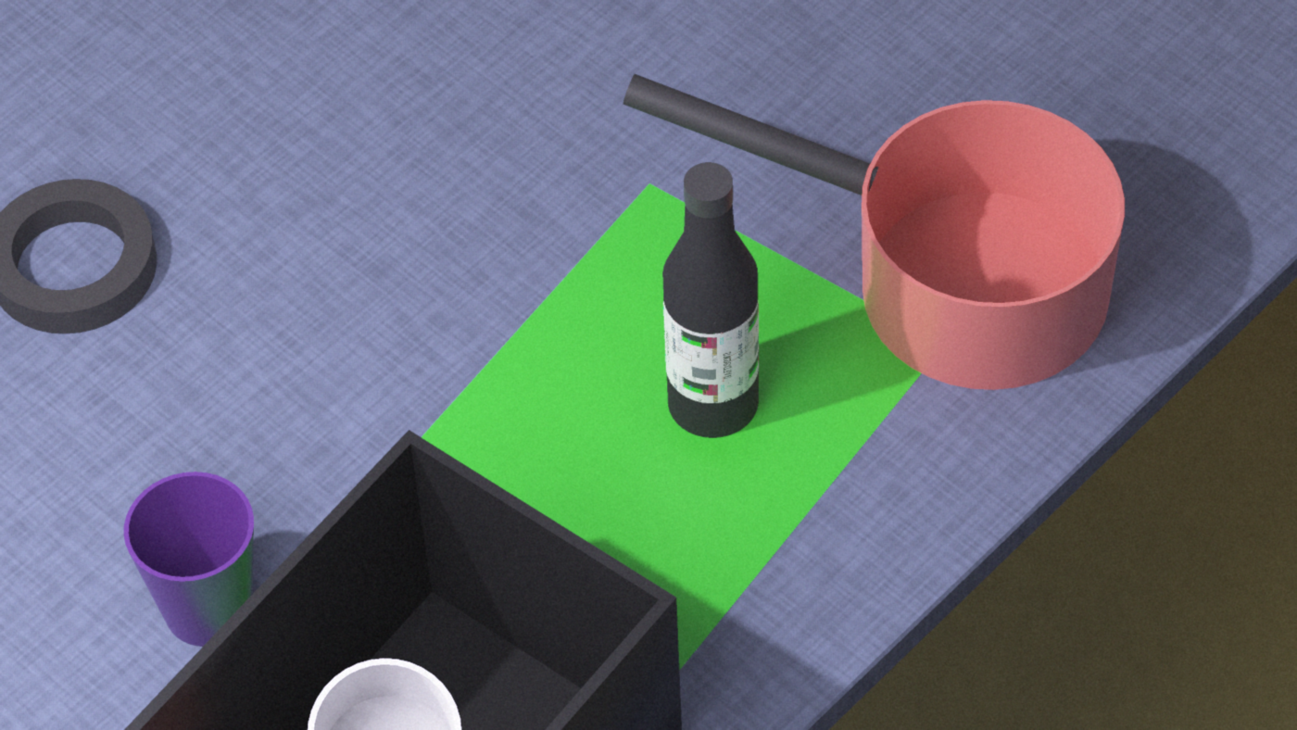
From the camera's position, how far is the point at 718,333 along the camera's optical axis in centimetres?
226.7

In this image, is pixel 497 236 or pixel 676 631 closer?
pixel 676 631

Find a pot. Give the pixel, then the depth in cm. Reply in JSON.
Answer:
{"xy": [961, 231], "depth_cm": 244.9}

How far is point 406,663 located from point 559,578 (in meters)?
0.14

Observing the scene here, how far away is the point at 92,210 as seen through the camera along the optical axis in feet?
8.09

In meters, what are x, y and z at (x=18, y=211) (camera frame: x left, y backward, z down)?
(0.428, -2.456, -0.104)

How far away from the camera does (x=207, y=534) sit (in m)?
2.28

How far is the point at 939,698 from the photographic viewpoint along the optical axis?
2959mm

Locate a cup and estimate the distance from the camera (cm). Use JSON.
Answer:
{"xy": [190, 545], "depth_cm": 228.5}

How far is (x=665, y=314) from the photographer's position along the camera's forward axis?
228.6cm

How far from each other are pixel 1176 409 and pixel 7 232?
112.2cm

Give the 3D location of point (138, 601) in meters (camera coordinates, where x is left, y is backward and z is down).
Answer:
(0.324, -2.300, 0.150)

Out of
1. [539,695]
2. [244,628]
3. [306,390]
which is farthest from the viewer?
[306,390]

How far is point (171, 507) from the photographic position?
225.5cm

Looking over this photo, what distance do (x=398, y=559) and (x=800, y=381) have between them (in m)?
0.32

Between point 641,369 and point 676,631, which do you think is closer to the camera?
point 676,631

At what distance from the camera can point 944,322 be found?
232.6cm

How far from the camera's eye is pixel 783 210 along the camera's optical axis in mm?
2469

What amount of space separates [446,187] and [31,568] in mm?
398
